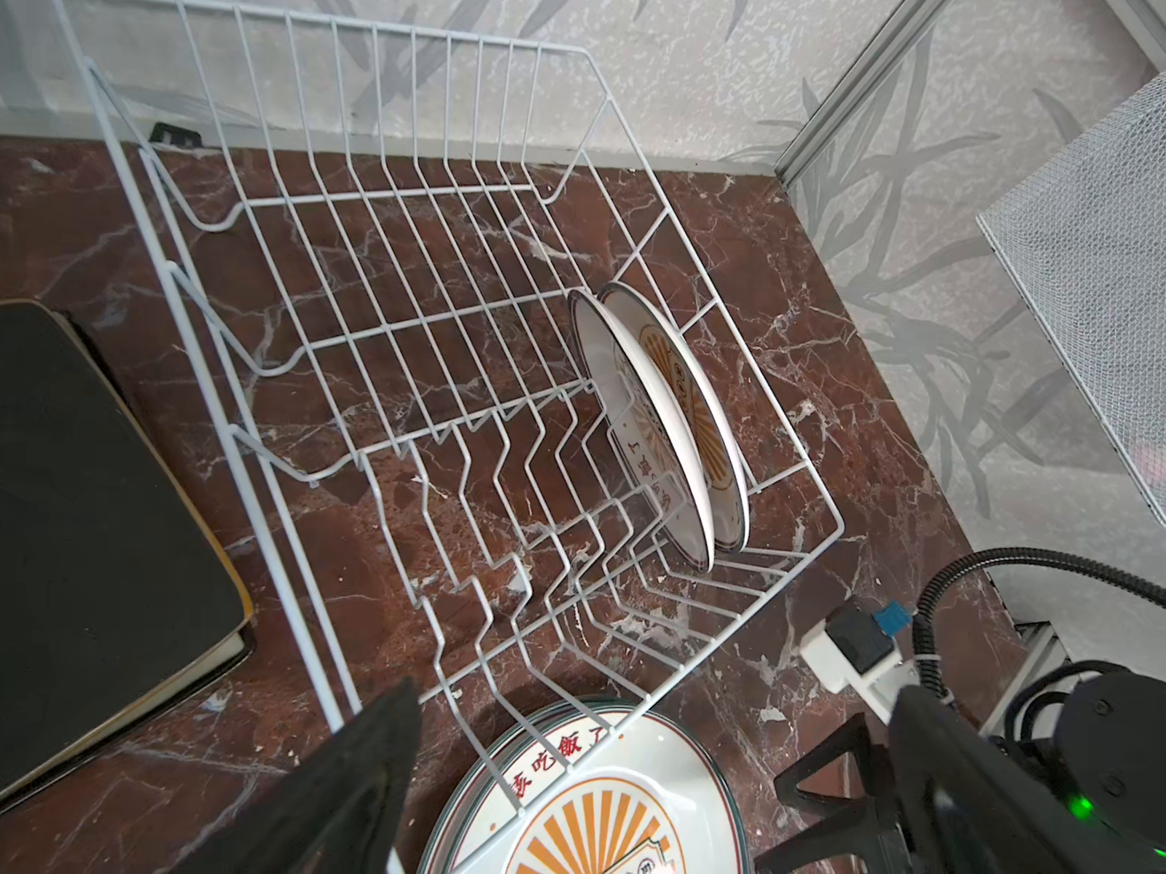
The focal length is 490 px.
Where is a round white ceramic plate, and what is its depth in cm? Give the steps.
Pixel: (638, 314)
Edge pixels: (629, 286), (748, 539)
Size in pixels = √((748 - 629)² + (539 - 286)²) = 280 px
Real size ≈ 15.8 cm
Depth = focal length · real size / size in pixels = 490 · 15.8 / 280 = 27.6 cm
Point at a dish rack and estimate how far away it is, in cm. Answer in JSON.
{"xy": [420, 143], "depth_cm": 47.1}
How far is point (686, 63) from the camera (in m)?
0.556
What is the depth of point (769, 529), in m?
0.496
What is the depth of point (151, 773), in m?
0.246
